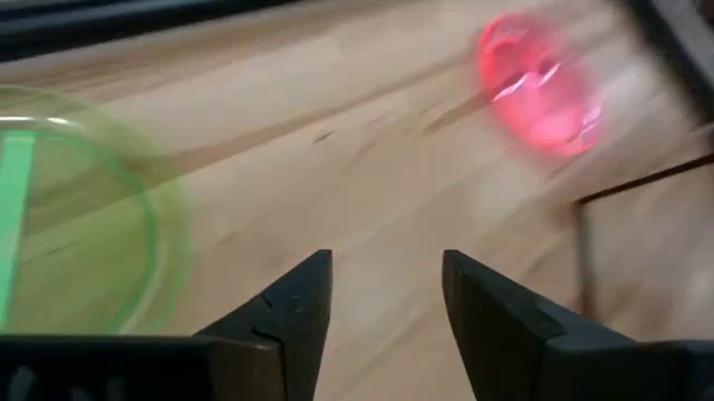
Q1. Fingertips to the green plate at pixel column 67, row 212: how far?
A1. Estimated at 7.1 inches.

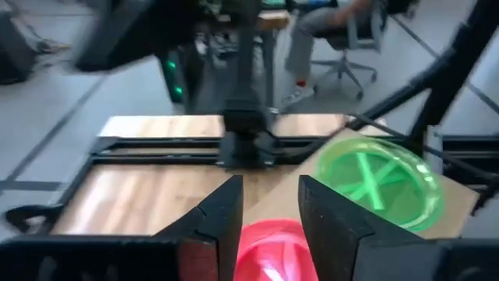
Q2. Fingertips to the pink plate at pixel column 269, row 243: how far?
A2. Estimated at 7.8 inches.

